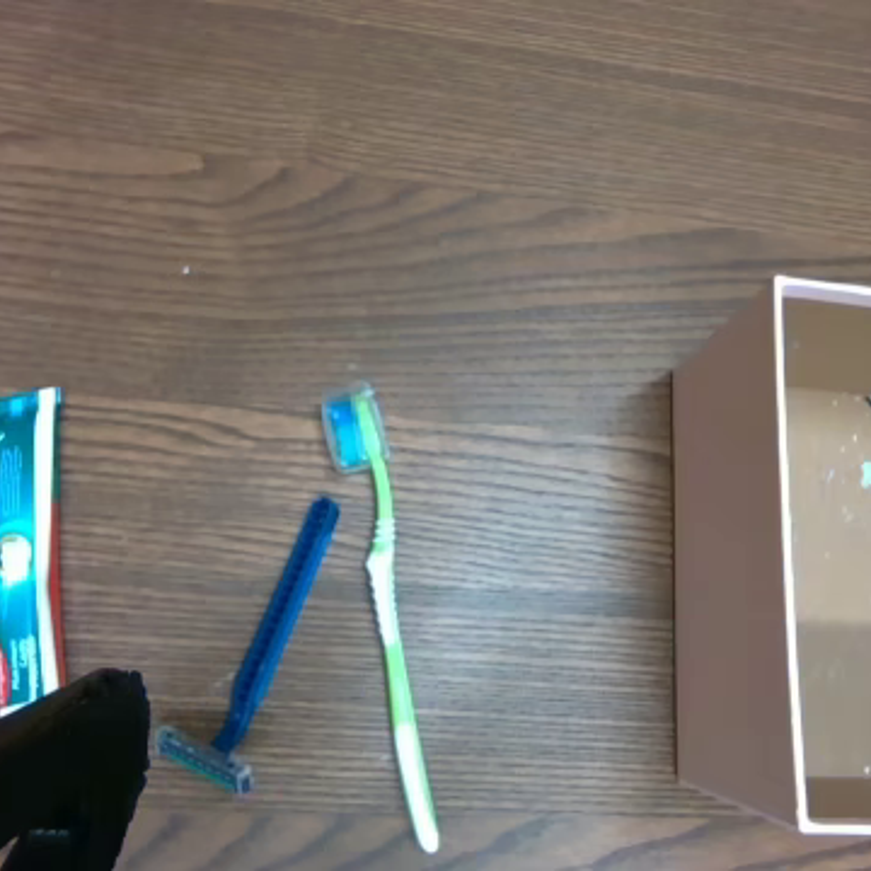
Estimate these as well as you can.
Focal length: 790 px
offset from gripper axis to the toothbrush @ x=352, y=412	Left by 7.0 cm, down by 6.5 cm.
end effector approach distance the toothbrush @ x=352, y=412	23.3 cm.
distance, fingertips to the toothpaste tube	29.6 cm.
